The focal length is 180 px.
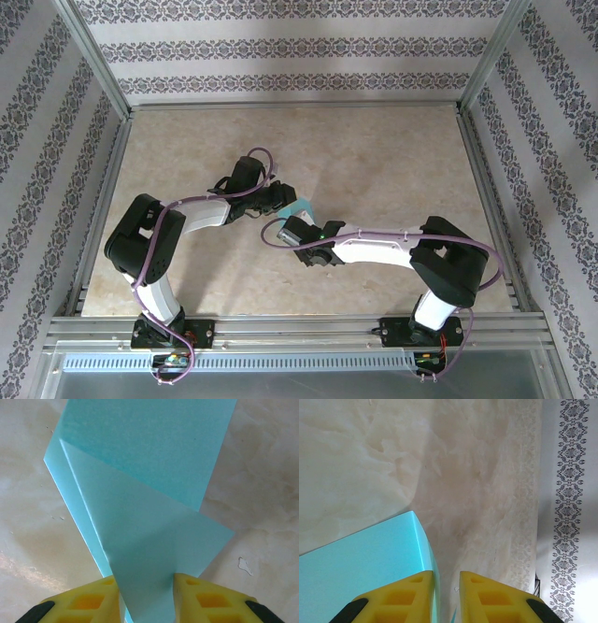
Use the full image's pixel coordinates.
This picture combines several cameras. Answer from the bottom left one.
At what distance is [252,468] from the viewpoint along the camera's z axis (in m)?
0.130

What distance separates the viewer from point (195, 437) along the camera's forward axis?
118 millimetres

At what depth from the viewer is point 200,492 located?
12.2 cm

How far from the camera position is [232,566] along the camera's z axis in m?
0.129

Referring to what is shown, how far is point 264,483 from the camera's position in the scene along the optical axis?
0.435 feet

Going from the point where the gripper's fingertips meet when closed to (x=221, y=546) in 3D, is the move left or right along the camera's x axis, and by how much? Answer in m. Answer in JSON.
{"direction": "right", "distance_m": 0.048}

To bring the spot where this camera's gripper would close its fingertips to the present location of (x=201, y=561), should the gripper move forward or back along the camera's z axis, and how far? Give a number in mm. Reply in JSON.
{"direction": "forward", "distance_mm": 27}

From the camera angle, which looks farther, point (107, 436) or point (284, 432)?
point (284, 432)

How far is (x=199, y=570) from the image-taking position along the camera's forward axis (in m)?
0.119

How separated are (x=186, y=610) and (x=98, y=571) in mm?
63

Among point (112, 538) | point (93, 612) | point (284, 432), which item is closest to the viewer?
point (93, 612)

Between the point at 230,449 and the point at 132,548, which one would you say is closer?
the point at 132,548

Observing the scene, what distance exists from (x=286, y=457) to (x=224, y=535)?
7.8 centimetres

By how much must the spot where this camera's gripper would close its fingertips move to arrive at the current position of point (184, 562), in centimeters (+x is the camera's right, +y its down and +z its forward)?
(2.1, -0.5, 1.9)

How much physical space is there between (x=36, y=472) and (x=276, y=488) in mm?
161

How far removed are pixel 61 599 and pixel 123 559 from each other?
1.37 inches

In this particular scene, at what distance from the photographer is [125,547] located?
0.094 m

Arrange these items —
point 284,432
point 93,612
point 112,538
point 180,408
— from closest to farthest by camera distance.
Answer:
point 93,612
point 112,538
point 180,408
point 284,432

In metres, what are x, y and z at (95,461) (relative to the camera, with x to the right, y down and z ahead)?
(-0.026, -0.025, 0.089)

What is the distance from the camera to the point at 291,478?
0.138 metres

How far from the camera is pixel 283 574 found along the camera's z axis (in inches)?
5.43

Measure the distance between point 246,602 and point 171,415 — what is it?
10.4 centimetres

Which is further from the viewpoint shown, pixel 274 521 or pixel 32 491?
pixel 274 521

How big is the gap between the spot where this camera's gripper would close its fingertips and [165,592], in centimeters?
2.0

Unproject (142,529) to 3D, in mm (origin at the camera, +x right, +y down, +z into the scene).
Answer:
(-4, 9, 97)

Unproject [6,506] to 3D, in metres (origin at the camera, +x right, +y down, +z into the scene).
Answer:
(-0.078, -0.004, 0.099)

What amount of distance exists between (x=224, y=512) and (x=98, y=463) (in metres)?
0.089
